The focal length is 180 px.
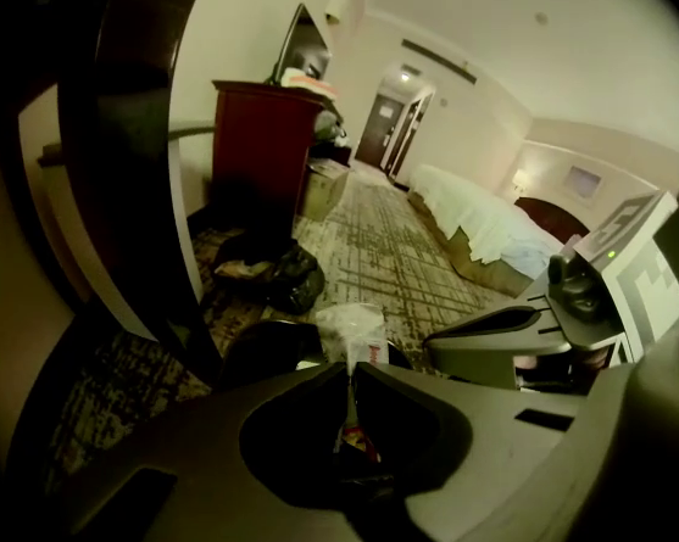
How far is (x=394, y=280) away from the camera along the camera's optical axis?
97.8 cm

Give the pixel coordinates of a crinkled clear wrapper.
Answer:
(352, 325)

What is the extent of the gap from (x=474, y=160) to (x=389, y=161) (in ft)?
6.19

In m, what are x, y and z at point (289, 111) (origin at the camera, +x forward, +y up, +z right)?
(0.523, 0.568, -0.186)

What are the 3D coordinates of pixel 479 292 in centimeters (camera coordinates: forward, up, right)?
(118.1, -17.3, 106.5)

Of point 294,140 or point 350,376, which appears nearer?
point 350,376

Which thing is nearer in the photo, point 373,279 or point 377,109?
point 373,279

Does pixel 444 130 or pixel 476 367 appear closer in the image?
pixel 476 367

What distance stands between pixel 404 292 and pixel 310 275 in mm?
513

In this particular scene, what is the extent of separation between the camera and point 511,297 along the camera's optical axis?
1.29 m

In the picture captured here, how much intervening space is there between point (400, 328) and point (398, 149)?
159.94 inches

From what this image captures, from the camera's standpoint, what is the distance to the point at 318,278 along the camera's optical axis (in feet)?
2.37

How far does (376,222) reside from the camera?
153.1cm

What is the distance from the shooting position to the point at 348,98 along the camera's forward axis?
232.1cm

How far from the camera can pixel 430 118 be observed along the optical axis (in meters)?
2.44

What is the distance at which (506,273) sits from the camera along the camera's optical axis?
44.95 inches

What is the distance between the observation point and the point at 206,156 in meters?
0.63

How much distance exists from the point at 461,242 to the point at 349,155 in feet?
4.98
